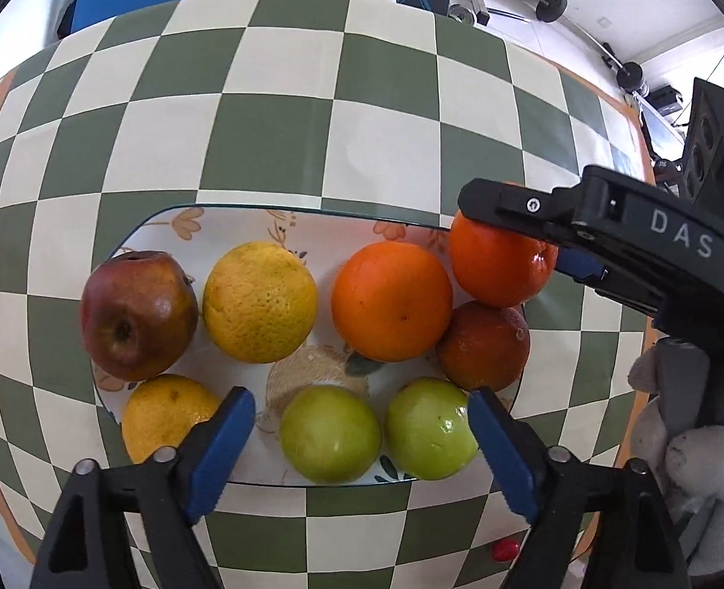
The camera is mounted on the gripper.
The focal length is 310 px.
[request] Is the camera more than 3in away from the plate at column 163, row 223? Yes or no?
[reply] yes
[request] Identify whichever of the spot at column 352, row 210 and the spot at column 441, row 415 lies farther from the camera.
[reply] spot at column 352, row 210
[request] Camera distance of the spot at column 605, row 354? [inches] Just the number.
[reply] 9.7
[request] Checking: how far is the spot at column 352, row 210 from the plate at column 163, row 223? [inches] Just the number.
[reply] 4.4
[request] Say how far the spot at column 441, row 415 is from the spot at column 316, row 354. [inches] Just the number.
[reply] 3.1
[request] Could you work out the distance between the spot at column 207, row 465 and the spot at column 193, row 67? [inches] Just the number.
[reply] 9.7
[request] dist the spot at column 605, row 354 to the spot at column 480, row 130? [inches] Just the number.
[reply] 9.8
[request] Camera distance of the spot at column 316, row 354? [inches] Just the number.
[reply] 7.0
